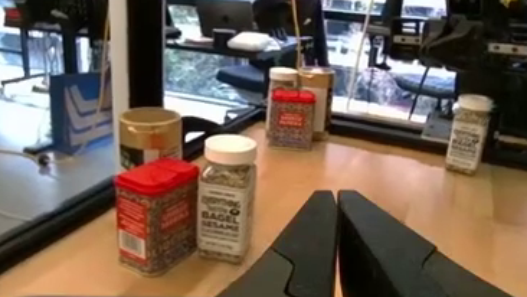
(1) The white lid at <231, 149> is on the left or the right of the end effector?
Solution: The white lid at <231, 149>? left.
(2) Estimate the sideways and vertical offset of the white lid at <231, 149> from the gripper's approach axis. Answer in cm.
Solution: Go 5.0 centimeters to the left and 9.3 centimeters down.
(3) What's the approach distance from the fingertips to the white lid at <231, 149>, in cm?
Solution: Still 26.5 centimeters.
